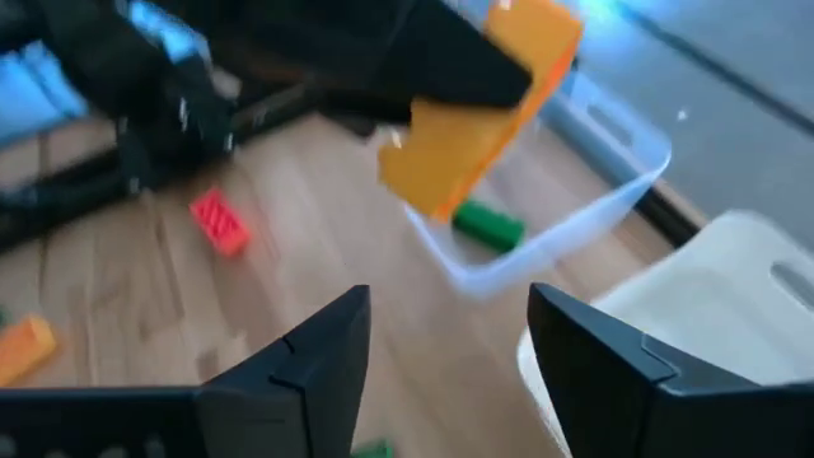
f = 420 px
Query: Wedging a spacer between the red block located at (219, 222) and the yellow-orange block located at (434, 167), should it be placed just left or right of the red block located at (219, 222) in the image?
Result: right
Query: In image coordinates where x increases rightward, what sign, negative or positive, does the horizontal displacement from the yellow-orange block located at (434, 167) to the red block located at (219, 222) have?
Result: negative
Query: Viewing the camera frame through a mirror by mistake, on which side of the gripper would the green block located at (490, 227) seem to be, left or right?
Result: left
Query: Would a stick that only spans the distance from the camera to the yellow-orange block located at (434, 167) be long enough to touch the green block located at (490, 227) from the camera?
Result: no
